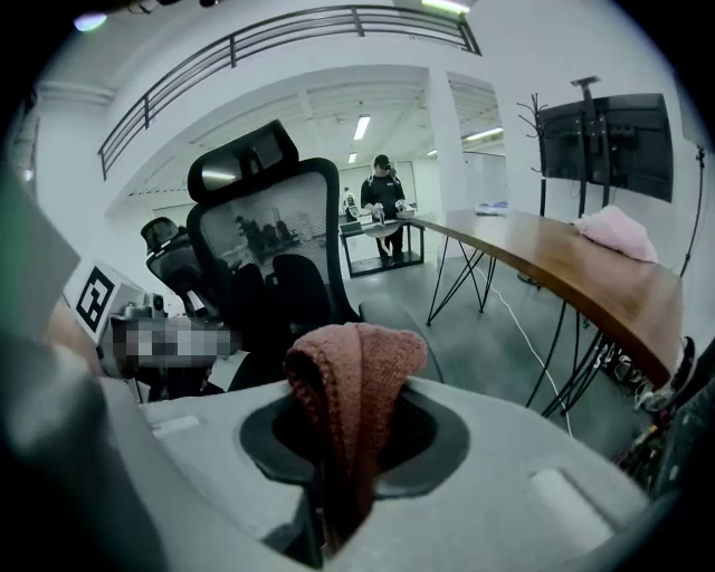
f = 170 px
Estimate depth: point x=421, y=223. No need to be exact.
Answer: About 70 centimetres from the camera.
I want to know how far point x=256, y=207 is from point x=278, y=259. No need to be exact.
Answer: Approximately 17 centimetres.
how far point x=435, y=221 from point x=507, y=314
No need to be exact.
Answer: Straight line: 99 centimetres.
What is the depth value of point x=507, y=314? No need to be exact.
Answer: About 100 centimetres.
